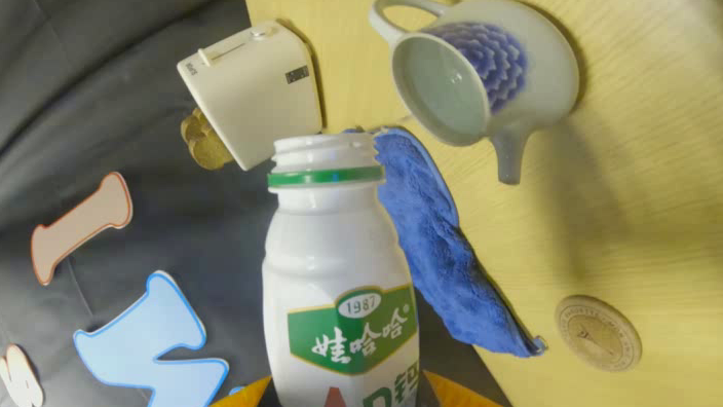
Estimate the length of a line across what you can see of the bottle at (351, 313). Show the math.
Actual span ≈ 4.9 cm
Opposite edges: (264, 320), (415, 308)
Span in pixels = √((415 - 264)² + (320 - 308)²) = 151 px
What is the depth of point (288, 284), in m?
0.09
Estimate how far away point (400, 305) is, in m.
0.10
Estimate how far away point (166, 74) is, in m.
0.53
